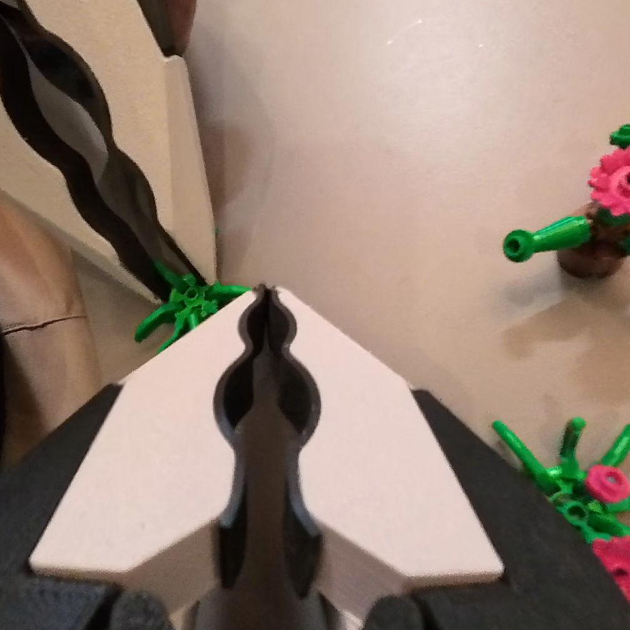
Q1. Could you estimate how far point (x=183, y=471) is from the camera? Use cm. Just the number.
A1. 7.5

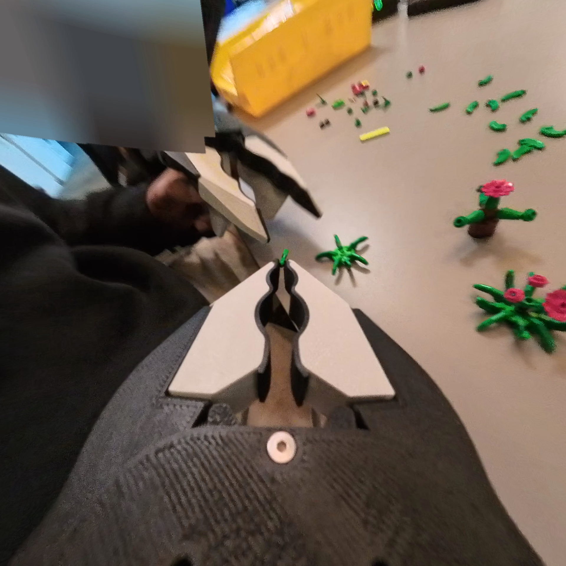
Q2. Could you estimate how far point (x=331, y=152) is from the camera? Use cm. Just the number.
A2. 30.2

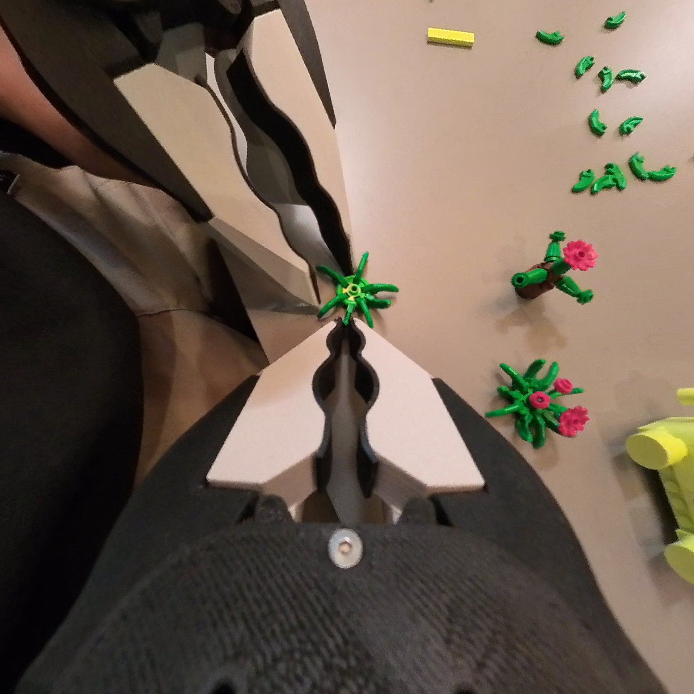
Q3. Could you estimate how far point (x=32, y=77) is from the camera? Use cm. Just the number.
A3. 7.5

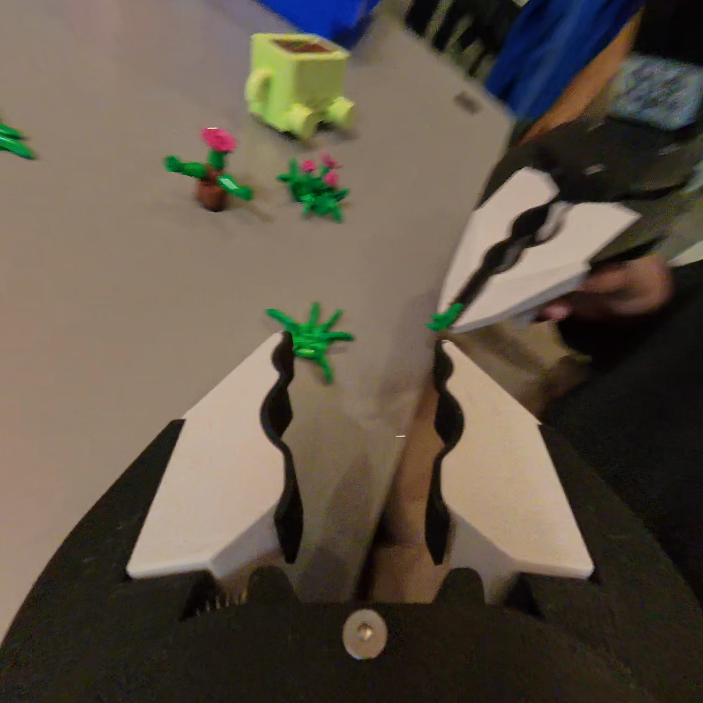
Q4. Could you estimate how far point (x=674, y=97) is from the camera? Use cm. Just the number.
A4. 18.4

